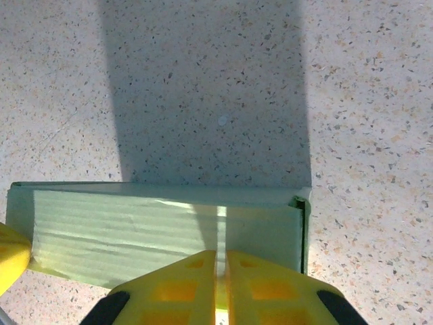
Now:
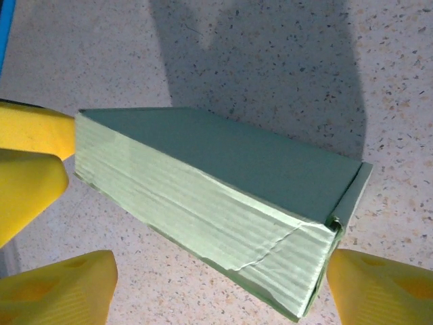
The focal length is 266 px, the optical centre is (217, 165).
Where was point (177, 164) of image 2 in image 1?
moved
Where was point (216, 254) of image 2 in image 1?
moved
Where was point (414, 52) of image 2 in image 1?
out of view
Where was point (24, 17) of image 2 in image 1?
out of view
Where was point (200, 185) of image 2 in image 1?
moved
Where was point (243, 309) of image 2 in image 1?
hidden
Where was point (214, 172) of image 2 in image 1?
moved
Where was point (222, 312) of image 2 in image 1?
hidden
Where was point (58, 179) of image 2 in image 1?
moved
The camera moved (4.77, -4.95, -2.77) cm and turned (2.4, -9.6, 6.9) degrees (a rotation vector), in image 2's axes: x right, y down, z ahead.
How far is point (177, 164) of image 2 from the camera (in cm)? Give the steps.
Match in image 1: it moved, so can't triangulate
Depth by eye ≈ 11.0 cm
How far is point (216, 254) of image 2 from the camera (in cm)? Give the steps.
Match in image 1: it moved, so can't triangulate
Depth by eye ≈ 10.5 cm
